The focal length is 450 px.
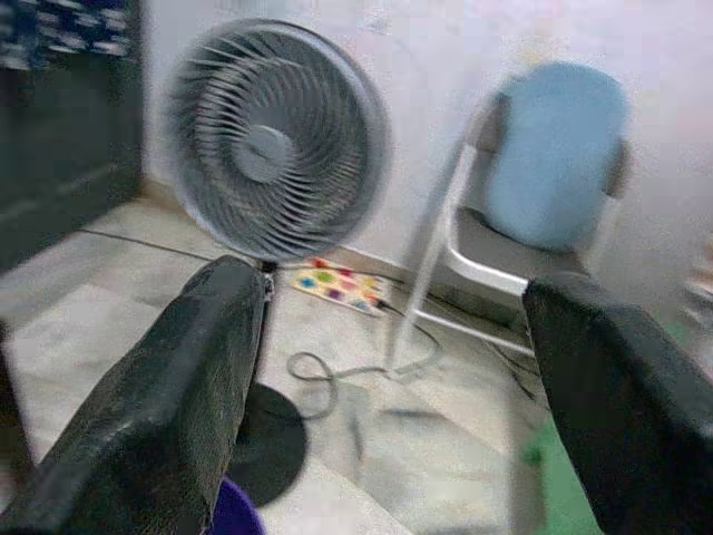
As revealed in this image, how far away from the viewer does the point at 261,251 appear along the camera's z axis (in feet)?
1.784

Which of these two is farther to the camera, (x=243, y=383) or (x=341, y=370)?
(x=341, y=370)

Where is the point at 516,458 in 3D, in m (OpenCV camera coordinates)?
(0.381, 0.455, 1.067)

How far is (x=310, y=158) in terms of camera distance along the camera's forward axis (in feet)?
1.649

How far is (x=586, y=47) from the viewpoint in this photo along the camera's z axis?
3.615ft

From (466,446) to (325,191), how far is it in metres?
0.798

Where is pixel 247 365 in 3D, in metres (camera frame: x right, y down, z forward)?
(-0.021, 0.020, 0.090)

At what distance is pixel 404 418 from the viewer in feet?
3.536

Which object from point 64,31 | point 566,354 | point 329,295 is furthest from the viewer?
point 329,295

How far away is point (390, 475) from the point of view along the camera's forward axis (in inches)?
37.56

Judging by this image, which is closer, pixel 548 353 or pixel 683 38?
pixel 548 353

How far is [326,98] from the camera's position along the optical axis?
18.95 inches

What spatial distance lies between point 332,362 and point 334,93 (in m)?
0.806

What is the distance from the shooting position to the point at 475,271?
100.2 centimetres

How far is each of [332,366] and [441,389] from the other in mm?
292

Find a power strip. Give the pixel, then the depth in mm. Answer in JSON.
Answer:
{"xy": [333, 285], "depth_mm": 1410}

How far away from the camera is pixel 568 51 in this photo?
111.4 cm

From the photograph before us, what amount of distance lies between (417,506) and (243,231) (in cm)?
69.2
